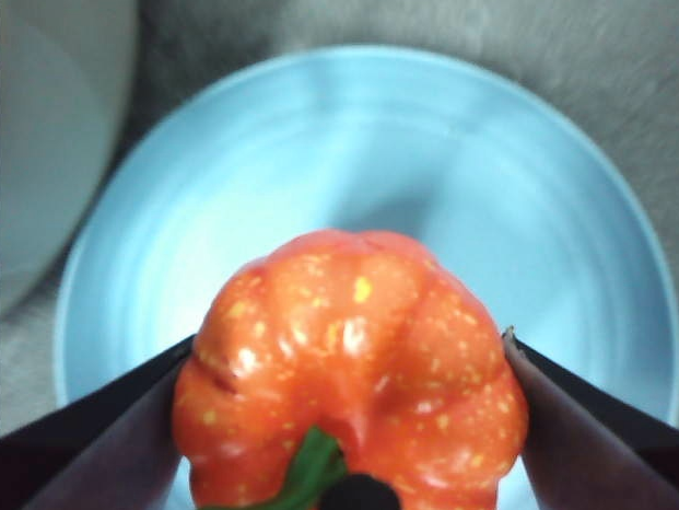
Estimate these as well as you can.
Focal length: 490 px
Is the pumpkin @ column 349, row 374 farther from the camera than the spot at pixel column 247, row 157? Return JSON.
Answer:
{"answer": false}
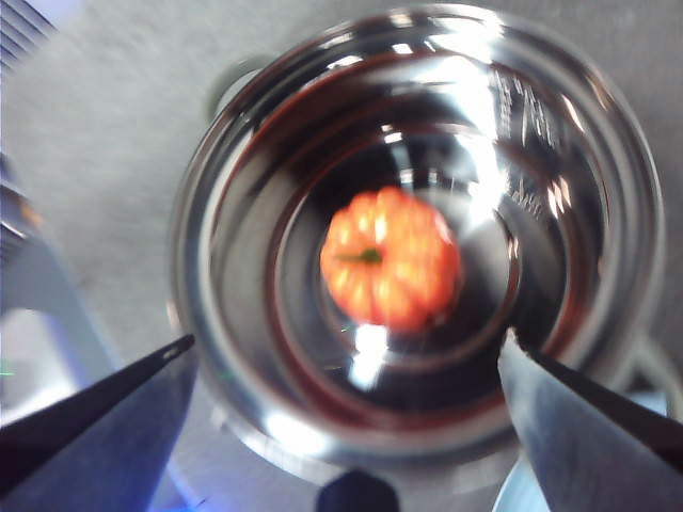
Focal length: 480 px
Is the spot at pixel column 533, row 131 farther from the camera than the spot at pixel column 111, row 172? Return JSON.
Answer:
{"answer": false}
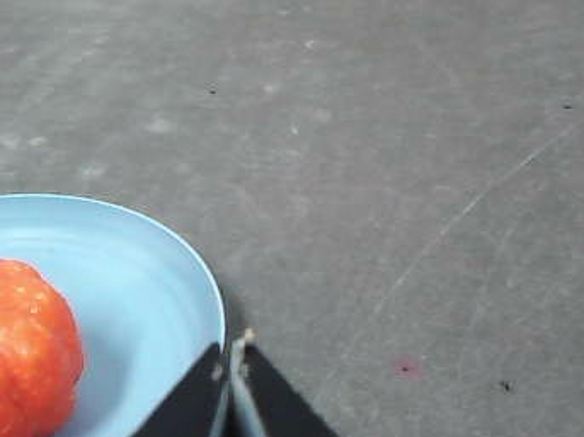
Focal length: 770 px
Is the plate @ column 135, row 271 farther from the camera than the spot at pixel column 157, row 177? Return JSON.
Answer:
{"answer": false}
